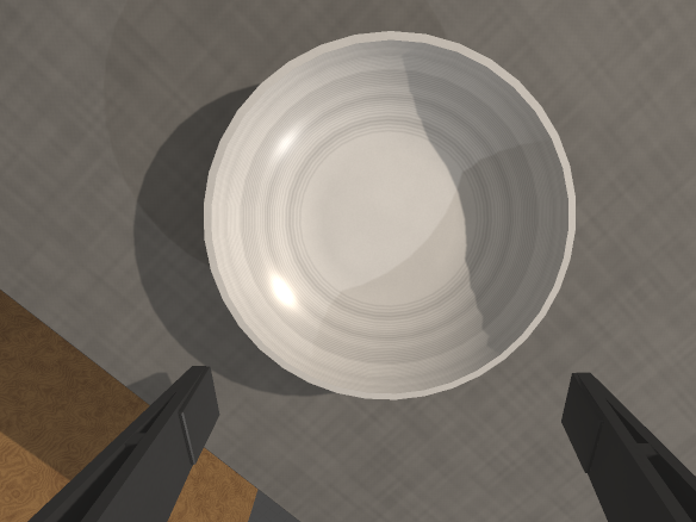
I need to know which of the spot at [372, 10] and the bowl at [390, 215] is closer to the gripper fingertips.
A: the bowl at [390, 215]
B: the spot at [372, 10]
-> A: the bowl at [390, 215]
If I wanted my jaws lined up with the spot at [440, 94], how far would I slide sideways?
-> 2.0 cm right
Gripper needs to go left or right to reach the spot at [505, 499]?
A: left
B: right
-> B: right
